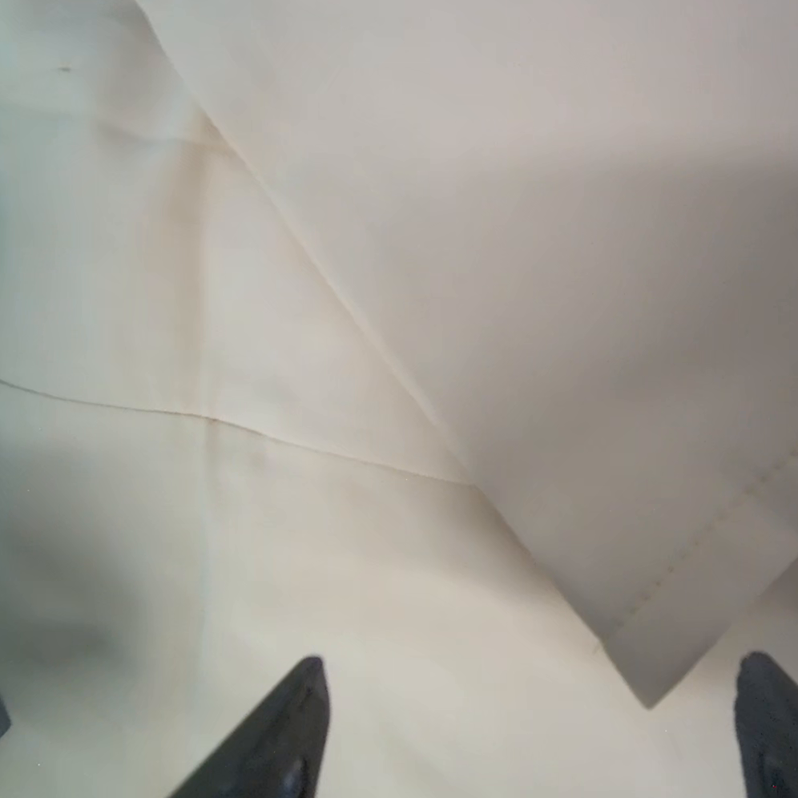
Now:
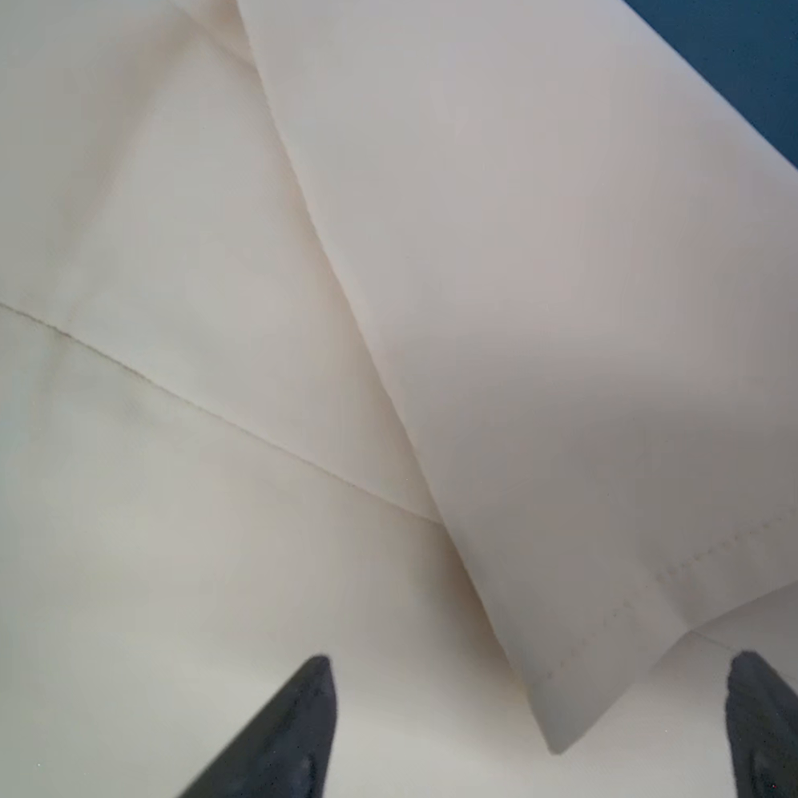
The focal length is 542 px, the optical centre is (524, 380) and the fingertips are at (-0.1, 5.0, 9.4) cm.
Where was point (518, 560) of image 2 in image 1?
[571, 507]
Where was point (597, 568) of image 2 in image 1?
[657, 495]
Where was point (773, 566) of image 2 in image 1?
out of view
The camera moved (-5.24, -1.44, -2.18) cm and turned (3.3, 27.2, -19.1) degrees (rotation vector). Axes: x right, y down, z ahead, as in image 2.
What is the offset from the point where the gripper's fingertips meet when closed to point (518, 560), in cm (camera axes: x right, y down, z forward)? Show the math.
Same point in image 1: (571, 507)
Lens distortion: small
Corrected for the turn = (571, 507) rotated by (-3.3, -27.2, 19.1) degrees = (248, 517)
Shift in x = 248 - 518 = -270 px
Pixels from centre = 248 - 524 = -276 px
Depth = (focal length * move right - pixels from centre * move ahead) / shift = (542 * (-5.24) - (-276) * (-2.18)) / (-270) = (-2840.08 - 601.68) / (-270) = -3441.76 / (-270) = 12.7 cm
Right of the camera ≈ -0.1 cm
Down from the camera ≈ 4.0 cm
From the fingertips = (right, down, depth) - fingertips = (-0.1, 4.0, 12.7) - (-0.1, 5.0, 9.4) = (0.0, -1.0, 3.3) cm
If I closed now, would that point be between the fingertips? no
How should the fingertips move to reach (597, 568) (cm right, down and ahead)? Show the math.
Same point in image 1: (657, 495)
Lens distortion: small
Corrected for the turn = (657, 495) rotated by (-3.3, -27.2, 19.1) degrees = (347, 525)
Shift in x = 347 - 597 = -250 px
Pixels from centre = 347 - 524 = -177 px
Depth = (focal length * move right - pixels from centre * move ahead) / shift = (542 * (-5.24) - (-177) * (-2.18)) / (-250) = (-2840.08 - 385.86) / (-250) = -3225.94 / (-250) = 12.9 cm
Right of the camera ≈ 1.7 cm
Down from the camera ≈ 4.2 cm
From the fingertips = (right, down, depth) - fingertips = (1.7, 4.2, 12.9) - (-0.1, 5.0, 9.4) = (1.8, -0.8, 3.5) cm
If I closed now, would that point be between the fingertips? no
